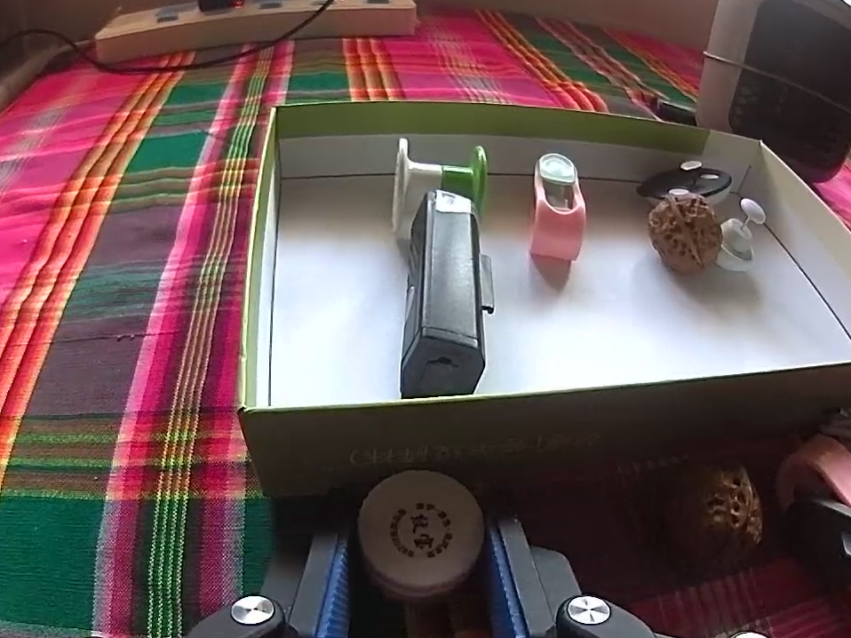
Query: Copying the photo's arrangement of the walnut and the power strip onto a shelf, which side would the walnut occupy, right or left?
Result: Right
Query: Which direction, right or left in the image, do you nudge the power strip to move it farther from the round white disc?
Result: Left
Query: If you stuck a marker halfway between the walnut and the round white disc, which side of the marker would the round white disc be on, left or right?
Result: Left
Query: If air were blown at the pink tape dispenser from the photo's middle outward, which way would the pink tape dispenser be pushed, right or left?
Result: Right
